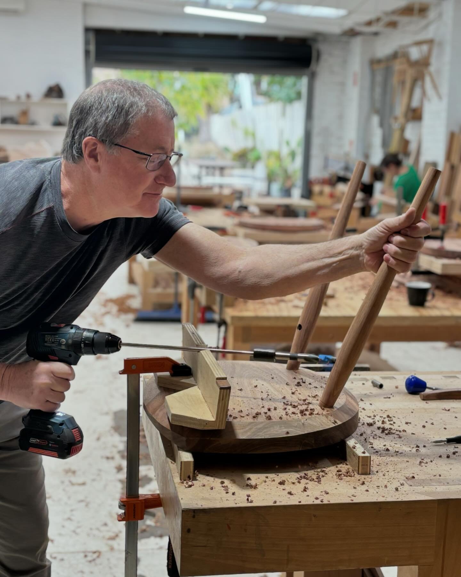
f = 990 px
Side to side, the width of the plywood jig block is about 0.11 m.
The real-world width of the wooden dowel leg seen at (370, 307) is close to 0.03 m.
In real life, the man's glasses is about 0.14 m long.
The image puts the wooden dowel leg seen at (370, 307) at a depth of 1.78 m.
